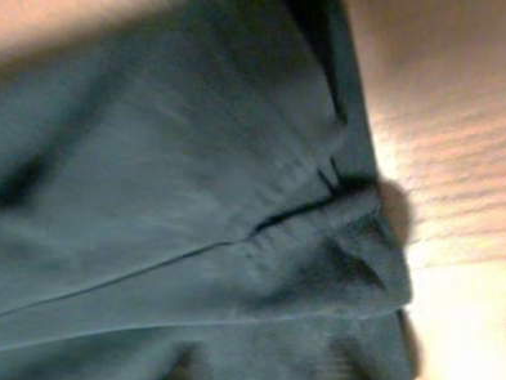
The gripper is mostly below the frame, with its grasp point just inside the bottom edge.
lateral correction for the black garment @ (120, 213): left
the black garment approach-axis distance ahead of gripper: 7 centimetres
